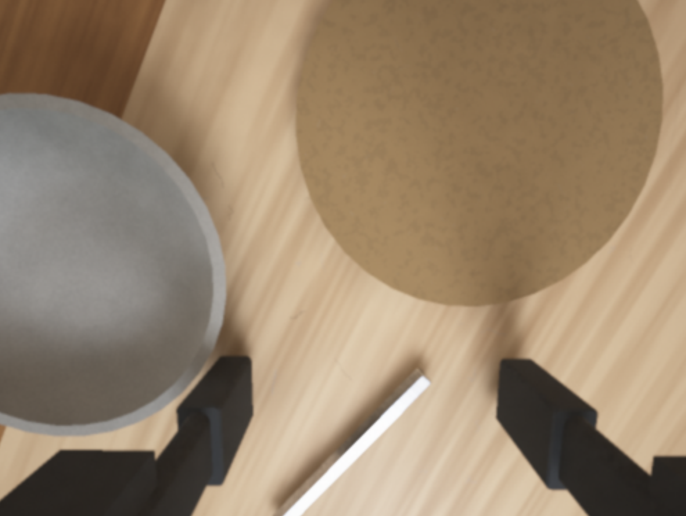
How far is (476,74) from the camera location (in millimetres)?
106

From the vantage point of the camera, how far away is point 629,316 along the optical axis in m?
0.122

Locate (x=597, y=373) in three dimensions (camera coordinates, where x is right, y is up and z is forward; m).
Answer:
(0.080, -0.037, 0.124)

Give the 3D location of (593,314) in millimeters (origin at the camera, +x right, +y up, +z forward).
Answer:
(76, -17, 121)

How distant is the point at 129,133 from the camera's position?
0.293 feet

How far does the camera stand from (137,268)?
10.9 cm

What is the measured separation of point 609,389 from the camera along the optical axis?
0.125 metres

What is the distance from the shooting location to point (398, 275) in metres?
0.113

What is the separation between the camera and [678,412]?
0.127m

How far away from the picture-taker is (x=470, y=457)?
126 mm
